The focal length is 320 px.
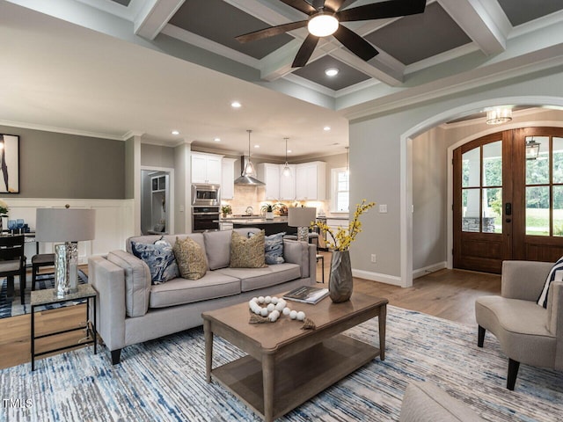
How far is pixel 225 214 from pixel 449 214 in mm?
5009

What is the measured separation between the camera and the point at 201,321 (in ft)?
9.11

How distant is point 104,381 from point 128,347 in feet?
1.73

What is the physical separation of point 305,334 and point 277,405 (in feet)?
1.28

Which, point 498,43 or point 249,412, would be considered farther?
point 498,43

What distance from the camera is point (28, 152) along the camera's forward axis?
5.66 m

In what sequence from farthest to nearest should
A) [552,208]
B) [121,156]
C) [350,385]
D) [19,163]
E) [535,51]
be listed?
1. [121,156]
2. [19,163]
3. [552,208]
4. [535,51]
5. [350,385]

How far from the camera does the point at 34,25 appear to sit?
8.65 feet

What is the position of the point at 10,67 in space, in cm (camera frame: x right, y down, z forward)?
(-285, -151, 336)

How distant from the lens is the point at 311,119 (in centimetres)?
534

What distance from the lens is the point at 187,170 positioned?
692 centimetres

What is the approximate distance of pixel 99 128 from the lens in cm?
597

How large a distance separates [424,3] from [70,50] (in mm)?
3071

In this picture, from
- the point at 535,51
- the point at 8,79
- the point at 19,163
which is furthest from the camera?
the point at 19,163

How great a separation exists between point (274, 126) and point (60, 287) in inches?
168

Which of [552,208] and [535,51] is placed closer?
[535,51]

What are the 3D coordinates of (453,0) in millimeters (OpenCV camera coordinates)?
(1344, -1647, 2496)

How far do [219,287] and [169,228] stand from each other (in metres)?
4.96

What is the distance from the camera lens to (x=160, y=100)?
4395mm

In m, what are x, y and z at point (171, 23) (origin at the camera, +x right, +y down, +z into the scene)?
(-1.03, -1.76, 3.00)

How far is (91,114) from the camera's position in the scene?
507 centimetres

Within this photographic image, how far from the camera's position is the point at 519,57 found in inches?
125

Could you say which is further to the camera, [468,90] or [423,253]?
[423,253]
